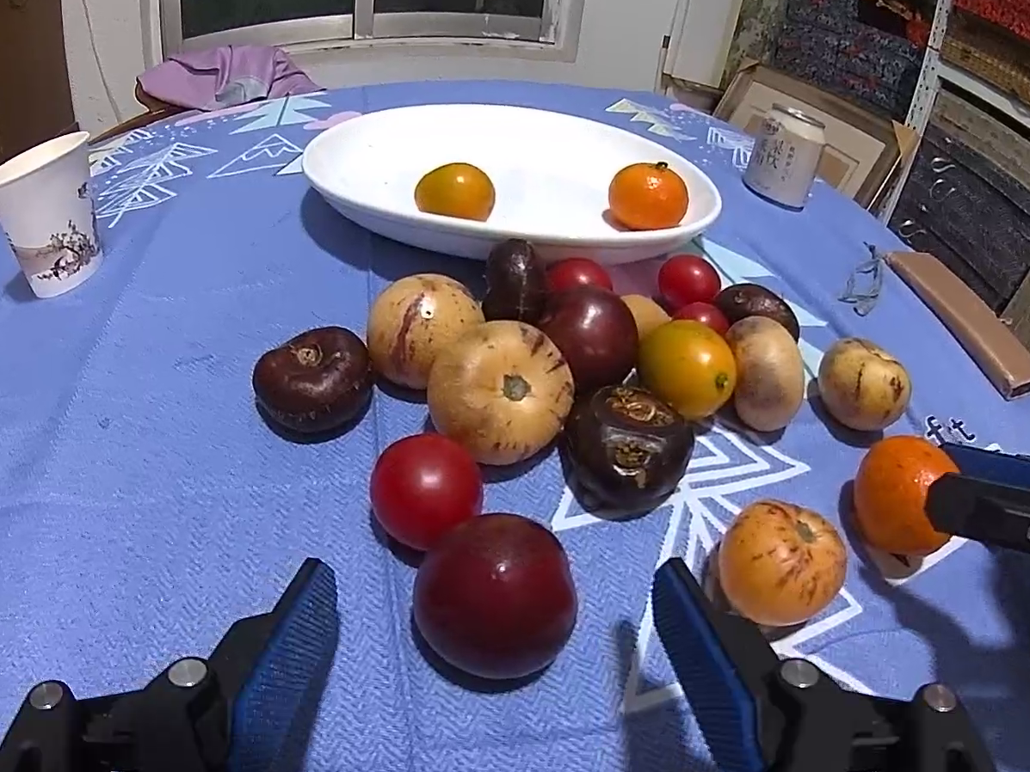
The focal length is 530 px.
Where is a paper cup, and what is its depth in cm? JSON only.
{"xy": [58, 260], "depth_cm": 21.2}
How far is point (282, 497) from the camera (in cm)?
15.4
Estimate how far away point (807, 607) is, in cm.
12.0
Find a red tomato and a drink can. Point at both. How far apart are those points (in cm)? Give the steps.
Red tomato: at (426, 481), depth ~ 13.4 cm
Drink can: at (790, 143), depth ~ 35.4 cm
Difference in the image plane ~ 37.9 cm
Depth difference = 35.4 - 13.4 = 22.0 cm
Distance = sqrt(difference in the image plane**2 + depth difference**2) = sqrt(37.9**2 + 22.0**2) = 43.8 cm
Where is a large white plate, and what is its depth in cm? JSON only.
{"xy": [551, 167], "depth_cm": 34.8}
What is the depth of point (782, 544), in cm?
12.3
